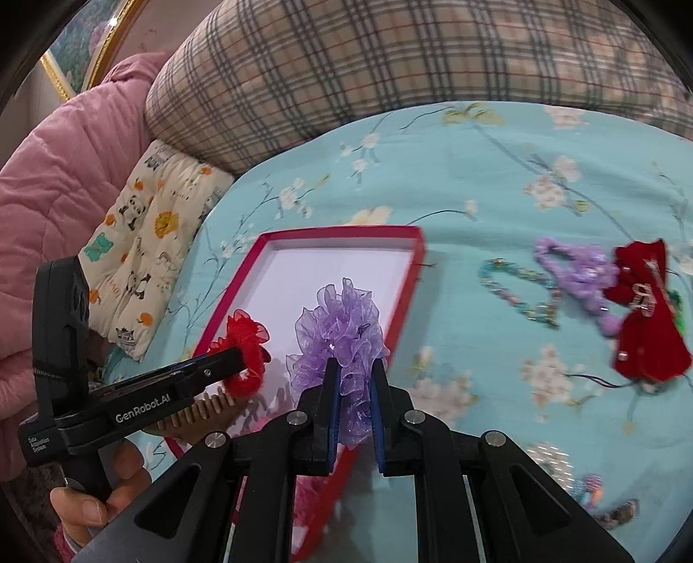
(1) Estimate depth: the surface at (172, 169). Tell me briefly.
Solution: 429mm, roughly.
(2) Which is at a greater distance from the camera, the surface at (572, 354) or the surface at (560, 287)? Tell me briefly.
Solution: That's the surface at (560, 287).
(3) Which one is less deep in the scene, the surface at (361, 376) or the surface at (234, 367)? Tell me briefly.
Solution: The surface at (361, 376) is closest.
(4) More than 200mm between the camera and the surface at (308, 242)? Reply YES or NO.
Solution: YES
(5) what is distance of the surface at (264, 238) to the camera
Tell me briefly.
Solution: Maybe 326mm.
(6) how far between the surface at (172, 169) and the surface at (361, 376)
Tell me briefly.
Solution: They're about 591mm apart.
